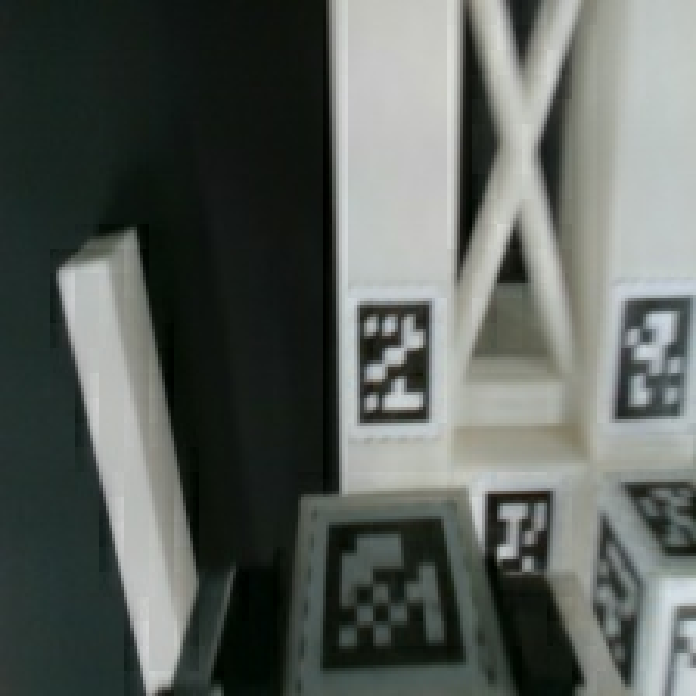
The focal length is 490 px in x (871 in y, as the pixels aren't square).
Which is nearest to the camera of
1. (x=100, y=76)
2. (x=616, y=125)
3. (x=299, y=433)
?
(x=616, y=125)

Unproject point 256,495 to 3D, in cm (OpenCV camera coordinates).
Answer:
(-4.9, 4.3, 24.7)

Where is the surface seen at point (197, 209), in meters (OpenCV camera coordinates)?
(-0.069, -0.033, 0.219)

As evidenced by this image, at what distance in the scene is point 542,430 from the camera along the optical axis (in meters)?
0.15

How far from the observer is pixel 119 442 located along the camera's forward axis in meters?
0.21

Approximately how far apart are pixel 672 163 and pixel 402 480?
0.09 m

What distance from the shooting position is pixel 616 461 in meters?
0.15

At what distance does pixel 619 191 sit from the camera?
0.446 feet

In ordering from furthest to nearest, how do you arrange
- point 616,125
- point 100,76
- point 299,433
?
point 299,433 > point 100,76 > point 616,125

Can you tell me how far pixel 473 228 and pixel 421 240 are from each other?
4.10 inches

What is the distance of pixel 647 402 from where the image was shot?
0.14 m

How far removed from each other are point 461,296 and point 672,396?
0.06 m

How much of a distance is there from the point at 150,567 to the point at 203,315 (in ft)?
0.22

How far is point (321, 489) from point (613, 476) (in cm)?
14.1

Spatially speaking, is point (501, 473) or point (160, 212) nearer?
point (501, 473)

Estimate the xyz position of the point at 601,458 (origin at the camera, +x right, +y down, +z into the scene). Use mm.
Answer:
(74, 19, 147)

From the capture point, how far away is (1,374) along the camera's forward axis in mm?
228

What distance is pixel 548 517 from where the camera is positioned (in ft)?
0.48

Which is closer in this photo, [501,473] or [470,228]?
[501,473]

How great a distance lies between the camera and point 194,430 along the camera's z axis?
9.40 inches

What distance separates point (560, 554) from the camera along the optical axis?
148 millimetres

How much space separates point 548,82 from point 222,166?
13.6 centimetres

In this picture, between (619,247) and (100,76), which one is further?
(100,76)
